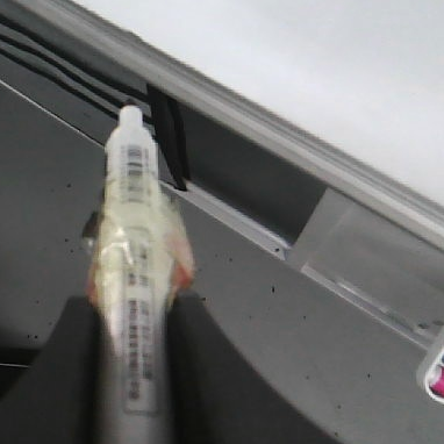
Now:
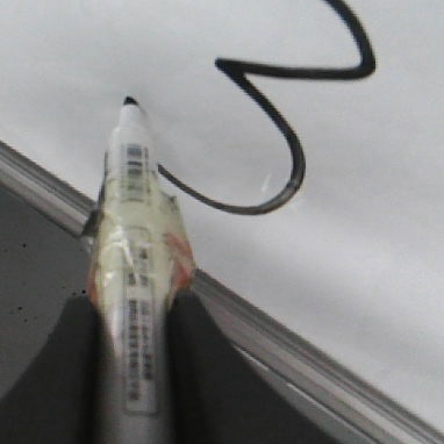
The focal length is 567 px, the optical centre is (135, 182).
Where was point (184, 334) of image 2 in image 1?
on the gripper
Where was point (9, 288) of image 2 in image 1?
[57, 222]
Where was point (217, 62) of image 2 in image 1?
out of view
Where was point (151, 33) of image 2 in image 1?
out of view
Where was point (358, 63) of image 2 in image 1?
out of view
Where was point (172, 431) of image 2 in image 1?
on the gripper
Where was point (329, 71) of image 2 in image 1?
out of view
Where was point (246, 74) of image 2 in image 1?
out of view
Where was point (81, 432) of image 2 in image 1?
on the gripper
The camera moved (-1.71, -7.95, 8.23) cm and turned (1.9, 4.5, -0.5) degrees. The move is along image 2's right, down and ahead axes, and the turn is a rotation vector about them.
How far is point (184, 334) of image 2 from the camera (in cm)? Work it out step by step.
Match in image 1: it moves with the camera, so can't triangulate
Estimated depth ≈ 9.5 cm
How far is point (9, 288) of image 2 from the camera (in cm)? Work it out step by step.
Match in image 1: (57, 222)
Lens distortion: small
Without the rotation = (57, 222) rotated by (-1.9, -4.5, 0.5) degrees = (10, 241)
Shift in y = 241 − 288 = -47 px
Pixels from centre = 241 − 182 = 59 px
Depth = (focal length × move down − pixels from centre × move ahead) / shift = (567 × (-7.95) − 59 × 8.23) / (-47) = (-4507.65 − 485.57) / (-47) = -4993.22 / (-47) = 106.2 cm
